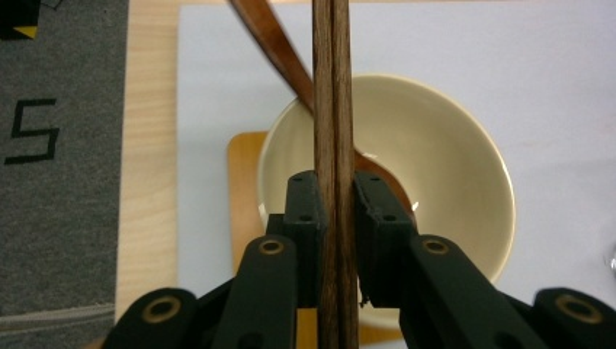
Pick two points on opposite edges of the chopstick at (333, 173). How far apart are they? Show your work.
Actual size ≈ 1.0 cm
Endpoints: (317, 174), (354, 173)
Size in the image = √((354 − 317)² + (174 − 173)²) = 37 px
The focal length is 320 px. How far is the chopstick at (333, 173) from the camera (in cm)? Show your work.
Distance = focal length × actual size / size in the image = 320 × 1.0 / 37 = 8.6 cm
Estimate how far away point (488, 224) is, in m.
0.15
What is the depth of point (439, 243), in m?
0.07
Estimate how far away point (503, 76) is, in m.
0.27
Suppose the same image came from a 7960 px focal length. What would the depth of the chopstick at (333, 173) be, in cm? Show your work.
Distance = focal length × actual size / size in the image = 7960 × 1.0 / 37 = 215.1 cm
